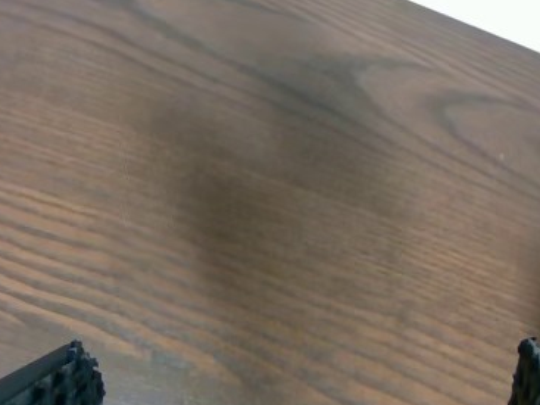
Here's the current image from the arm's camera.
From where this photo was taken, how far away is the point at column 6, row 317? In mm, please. ~292 mm
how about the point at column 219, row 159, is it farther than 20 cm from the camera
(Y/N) Y
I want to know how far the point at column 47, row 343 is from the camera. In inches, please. ~11.4 in
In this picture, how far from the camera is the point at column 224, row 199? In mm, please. ~336 mm
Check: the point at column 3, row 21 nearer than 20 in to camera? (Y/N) Y
